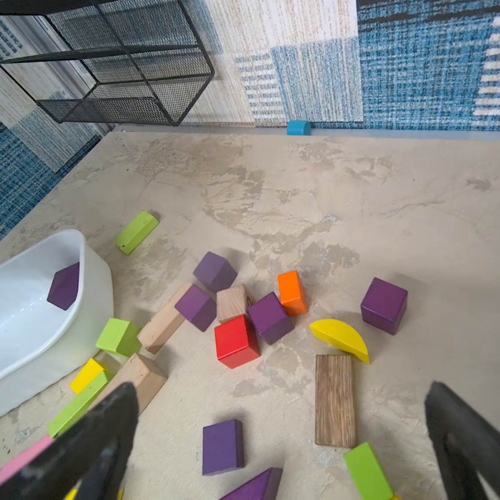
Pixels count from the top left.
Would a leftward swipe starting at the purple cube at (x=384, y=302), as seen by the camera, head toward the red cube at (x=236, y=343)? yes
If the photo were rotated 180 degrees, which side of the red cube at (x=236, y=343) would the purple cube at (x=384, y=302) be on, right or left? left
